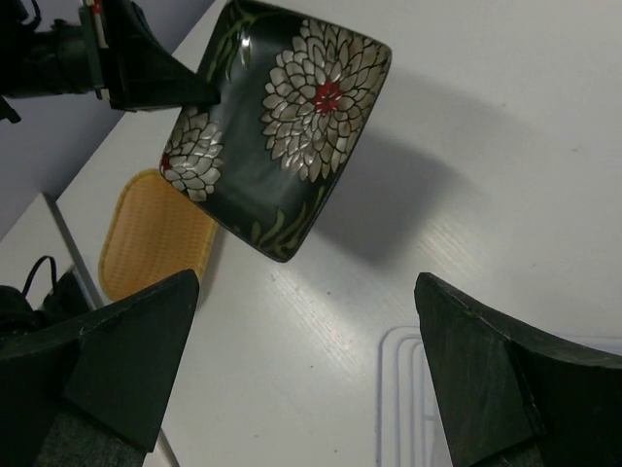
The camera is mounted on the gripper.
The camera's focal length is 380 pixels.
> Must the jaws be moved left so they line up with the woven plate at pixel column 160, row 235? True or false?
true
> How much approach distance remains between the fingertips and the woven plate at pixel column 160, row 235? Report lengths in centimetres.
25.6
